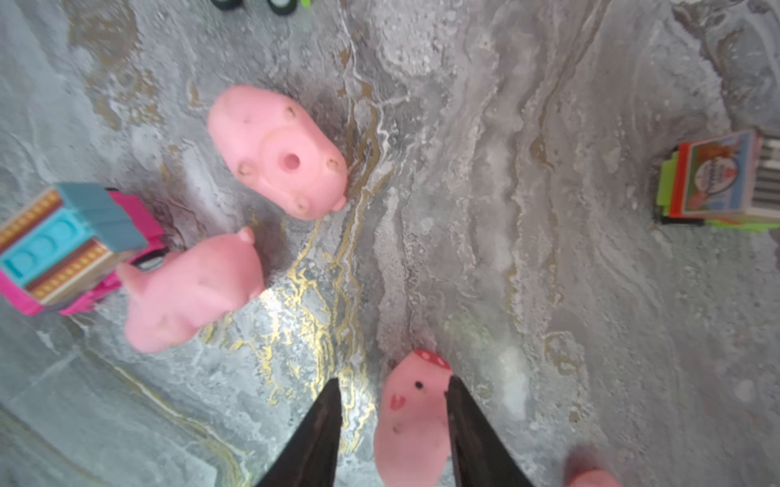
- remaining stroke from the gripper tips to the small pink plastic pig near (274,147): 2.8 cm
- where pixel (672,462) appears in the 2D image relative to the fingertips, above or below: below
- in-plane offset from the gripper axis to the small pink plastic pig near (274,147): 3.8 cm to the left; 7.3 cm up
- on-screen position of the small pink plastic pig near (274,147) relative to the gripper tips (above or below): above
